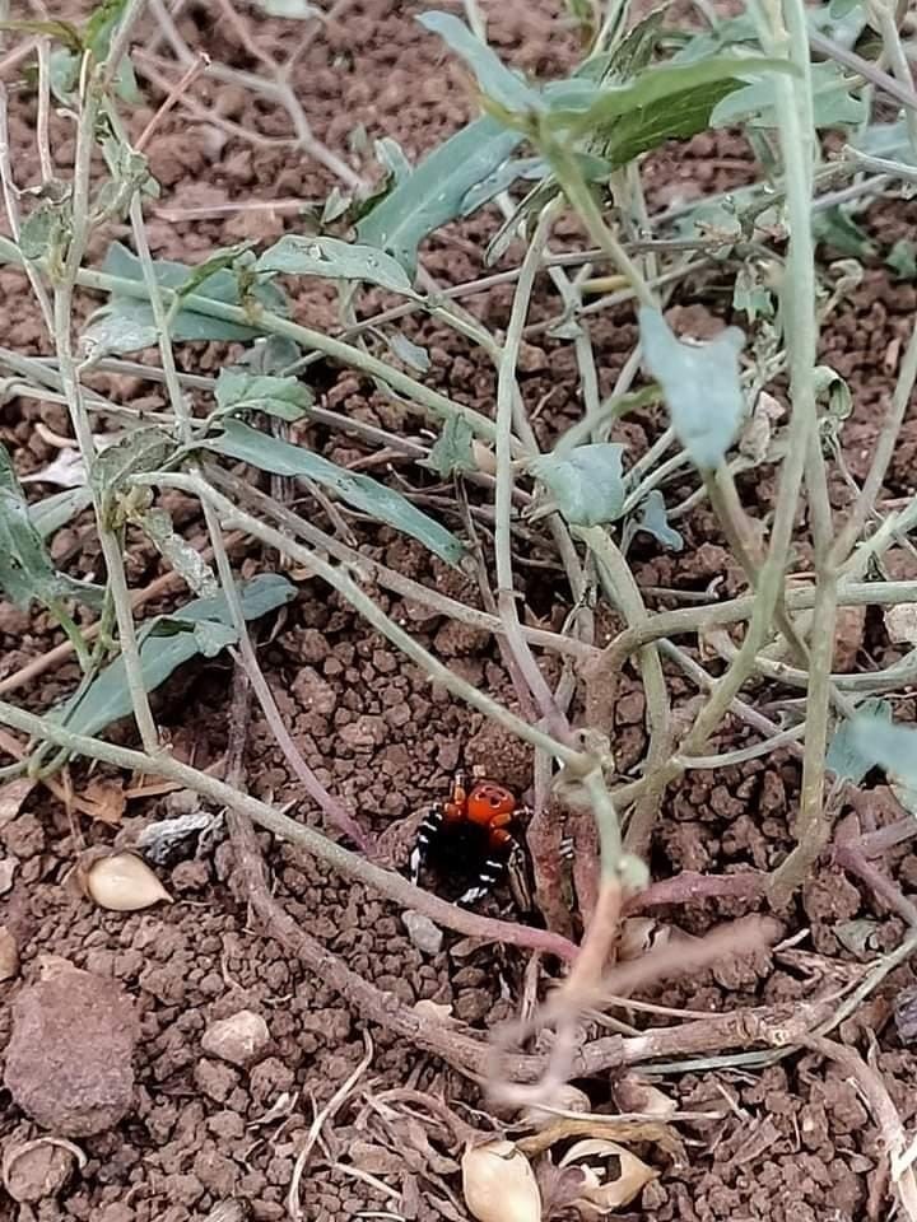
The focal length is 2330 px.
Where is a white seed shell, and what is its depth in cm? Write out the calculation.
Pixel: (124, 884)
Edges: (85, 875), (171, 896)
Apparent size = √((171 − 85)² + (896 − 875)²) = 89 px
True size ≈ 1.1 cm
Distance from the camera = focal length × true size / apparent size = 2330 × 1.1 / 89 = 28.8 cm
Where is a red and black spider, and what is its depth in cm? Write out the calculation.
Pixel: (473, 840)
Edges: (452, 783), (524, 908)
Apparent size = √((524 − 452)² + (908 − 783)²) = 144 px
True size ≈ 1.7 cm
Distance from the camera = focal length × true size / apparent size = 2330 × 1.7 / 144 = 27.5 cm
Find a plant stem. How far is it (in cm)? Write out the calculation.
Pixel: (84, 418)
Edges: (84, 61), (145, 749)
Apparent size = √((145 − 84)² + (749 − 61)²) = 691 px
True size ≈ 7.6 cm
Distance from the camera = focal length × true size / apparent size = 2330 × 7.6 / 691 = 25.6 cm
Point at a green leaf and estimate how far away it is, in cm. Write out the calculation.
Pixel: (339, 485)
Edges: (224, 432), (464, 549)
Apparent size = √((464 − 224)² + (549 − 432)²) = 267 px
True size ≈ 3.2 cm
Distance from the camera = focal length × true size / apparent size = 2330 × 3.2 / 267 = 27.9 cm
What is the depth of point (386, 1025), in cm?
26.5
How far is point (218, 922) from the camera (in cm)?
27.8
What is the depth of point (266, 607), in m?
0.294
